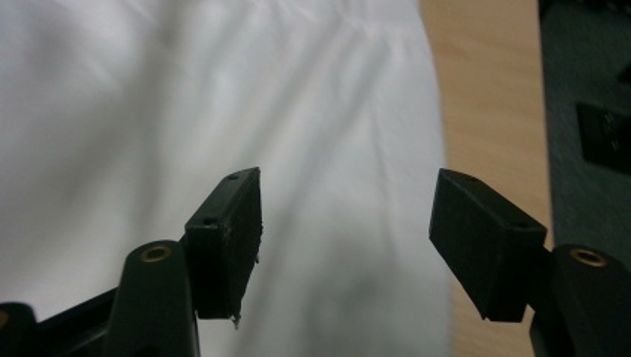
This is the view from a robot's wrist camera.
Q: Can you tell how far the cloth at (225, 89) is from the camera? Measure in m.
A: 0.235 m
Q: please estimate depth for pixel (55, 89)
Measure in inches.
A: 8.8 in
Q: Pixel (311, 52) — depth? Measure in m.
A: 0.272 m
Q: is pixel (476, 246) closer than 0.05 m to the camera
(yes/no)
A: No
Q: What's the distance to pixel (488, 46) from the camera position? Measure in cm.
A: 29.7 cm
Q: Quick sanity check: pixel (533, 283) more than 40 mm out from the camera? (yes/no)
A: Yes
